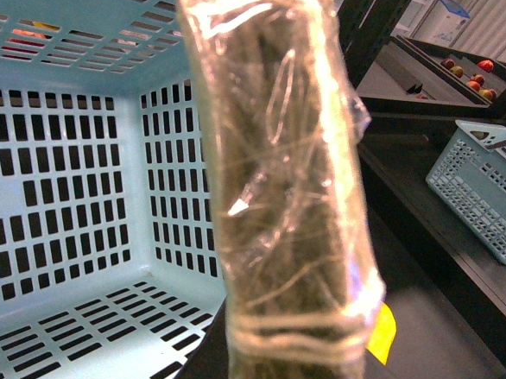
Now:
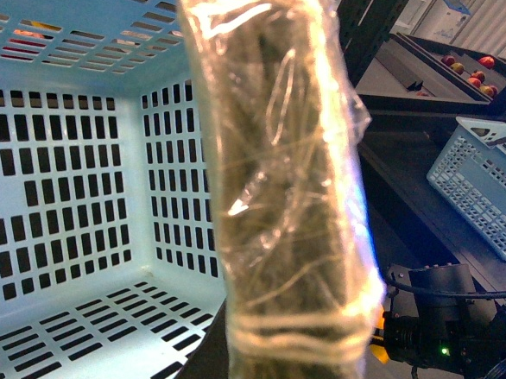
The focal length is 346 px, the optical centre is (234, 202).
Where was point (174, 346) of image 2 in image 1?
[174, 346]
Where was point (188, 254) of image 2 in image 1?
[188, 254]
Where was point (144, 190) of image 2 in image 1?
[143, 190]
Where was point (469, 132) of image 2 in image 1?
[468, 135]
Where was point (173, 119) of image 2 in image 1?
[172, 119]
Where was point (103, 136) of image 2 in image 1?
[102, 136]
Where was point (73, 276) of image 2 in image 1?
[72, 276]
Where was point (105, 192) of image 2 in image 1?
[104, 192]
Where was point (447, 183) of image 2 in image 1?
[446, 186]
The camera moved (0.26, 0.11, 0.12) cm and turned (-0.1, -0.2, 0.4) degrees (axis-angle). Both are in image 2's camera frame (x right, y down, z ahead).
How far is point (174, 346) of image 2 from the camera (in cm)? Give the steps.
In image 1: (174, 346)
Lens distortion: small
Corrected for the turn = (174, 346) rotated by (0.1, 0.2, -0.4) degrees = (176, 346)
Disparity in x = 176 - 174 = 2 px, too small to triangulate
Depth ≈ 27.0 cm
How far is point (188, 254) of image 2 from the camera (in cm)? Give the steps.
In image 1: (188, 254)
Lens distortion: small
Corrected for the turn = (188, 254) rotated by (0.1, 0.2, -0.4) degrees = (190, 254)
Disparity in x = 190 - 188 = 2 px, too small to triangulate
Depth ≈ 34.5 cm
